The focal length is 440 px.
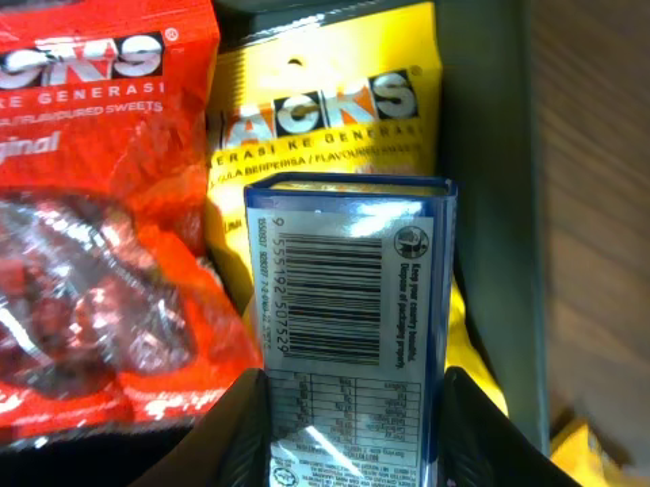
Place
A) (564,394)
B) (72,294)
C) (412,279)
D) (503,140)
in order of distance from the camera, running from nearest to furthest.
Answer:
(412,279) < (503,140) < (72,294) < (564,394)

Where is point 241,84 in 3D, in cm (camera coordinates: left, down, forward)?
(3.1, -5.9, 16.5)

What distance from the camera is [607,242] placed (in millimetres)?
200

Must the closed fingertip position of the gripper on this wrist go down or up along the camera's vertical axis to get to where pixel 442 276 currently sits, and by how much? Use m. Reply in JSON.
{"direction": "up", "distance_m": 0.029}

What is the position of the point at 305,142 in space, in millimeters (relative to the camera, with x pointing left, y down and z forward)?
(7, -36, 156)

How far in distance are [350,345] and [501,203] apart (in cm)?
7.8

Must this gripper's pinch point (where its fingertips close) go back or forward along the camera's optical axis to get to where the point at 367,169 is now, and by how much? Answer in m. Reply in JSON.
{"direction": "forward", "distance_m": 0.060}

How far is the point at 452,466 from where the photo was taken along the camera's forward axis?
0.08 metres

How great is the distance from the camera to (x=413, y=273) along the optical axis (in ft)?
0.24

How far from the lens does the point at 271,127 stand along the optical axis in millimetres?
160

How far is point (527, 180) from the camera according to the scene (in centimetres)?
11.6

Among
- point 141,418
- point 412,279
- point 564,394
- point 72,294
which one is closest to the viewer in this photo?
point 412,279

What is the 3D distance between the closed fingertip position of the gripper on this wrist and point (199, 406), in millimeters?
94

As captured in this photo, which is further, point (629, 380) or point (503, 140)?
point (629, 380)

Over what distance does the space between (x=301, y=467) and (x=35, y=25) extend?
0.15 meters

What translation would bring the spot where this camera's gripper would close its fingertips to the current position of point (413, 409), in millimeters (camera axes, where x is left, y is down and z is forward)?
(-11, -3, -12)

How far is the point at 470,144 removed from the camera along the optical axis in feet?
0.49

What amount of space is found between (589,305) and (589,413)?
64 mm

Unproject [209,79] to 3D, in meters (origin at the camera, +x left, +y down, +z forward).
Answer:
(0.039, -0.056, 0.151)

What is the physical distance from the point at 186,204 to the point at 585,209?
17.4 cm

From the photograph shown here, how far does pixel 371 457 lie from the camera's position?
89 mm

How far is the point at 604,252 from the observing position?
7.93 inches

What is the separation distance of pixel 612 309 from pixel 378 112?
0.16m

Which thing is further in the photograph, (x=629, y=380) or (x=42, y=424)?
(x=629, y=380)

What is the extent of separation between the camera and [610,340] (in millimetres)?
214

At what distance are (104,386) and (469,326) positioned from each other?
0.14 meters

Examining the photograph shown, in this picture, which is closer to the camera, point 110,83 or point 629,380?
point 110,83
